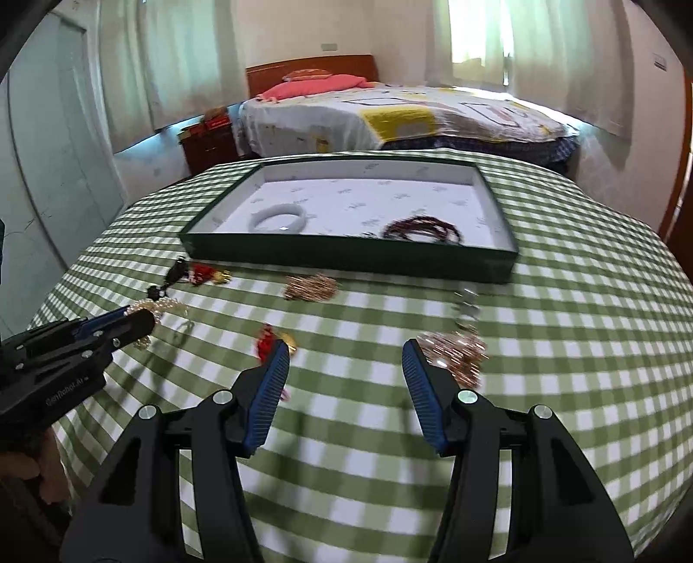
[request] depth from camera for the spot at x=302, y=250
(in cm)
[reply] about 22.1 centimeters
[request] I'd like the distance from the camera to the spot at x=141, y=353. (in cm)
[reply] about 17.5 centimeters
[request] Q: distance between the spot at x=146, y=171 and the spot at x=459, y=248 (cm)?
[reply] about 273.0 centimeters
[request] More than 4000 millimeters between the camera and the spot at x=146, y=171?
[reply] no
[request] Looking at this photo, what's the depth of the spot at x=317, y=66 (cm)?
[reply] about 199.0 centimeters
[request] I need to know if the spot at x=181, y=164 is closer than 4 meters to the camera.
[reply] yes
